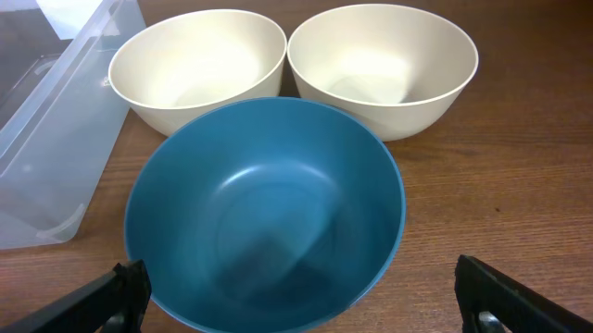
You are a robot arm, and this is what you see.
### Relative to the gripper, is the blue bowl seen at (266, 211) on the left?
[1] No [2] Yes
[2] Yes

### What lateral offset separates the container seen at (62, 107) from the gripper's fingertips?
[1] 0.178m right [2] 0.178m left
[2] 0.178m left

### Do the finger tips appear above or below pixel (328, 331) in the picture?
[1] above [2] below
[1] above

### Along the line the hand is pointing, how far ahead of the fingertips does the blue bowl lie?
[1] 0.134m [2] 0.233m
[1] 0.134m

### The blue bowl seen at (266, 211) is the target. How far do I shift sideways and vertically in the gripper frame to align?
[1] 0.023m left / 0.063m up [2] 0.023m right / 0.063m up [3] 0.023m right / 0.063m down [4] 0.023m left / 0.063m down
[4] 0.023m left / 0.063m down

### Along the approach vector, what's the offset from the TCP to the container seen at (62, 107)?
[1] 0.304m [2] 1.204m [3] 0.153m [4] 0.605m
[3] 0.153m

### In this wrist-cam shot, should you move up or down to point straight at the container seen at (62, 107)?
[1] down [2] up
[2] up

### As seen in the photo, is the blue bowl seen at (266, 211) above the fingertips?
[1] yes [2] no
[1] yes

